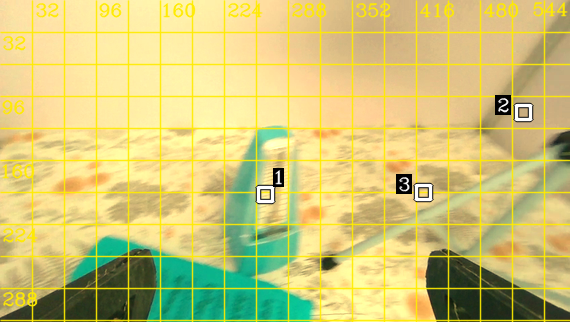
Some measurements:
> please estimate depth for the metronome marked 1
About 34.2 cm.
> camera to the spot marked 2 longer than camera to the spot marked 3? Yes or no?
Yes.
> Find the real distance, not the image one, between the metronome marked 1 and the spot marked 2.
About 81.3 cm.
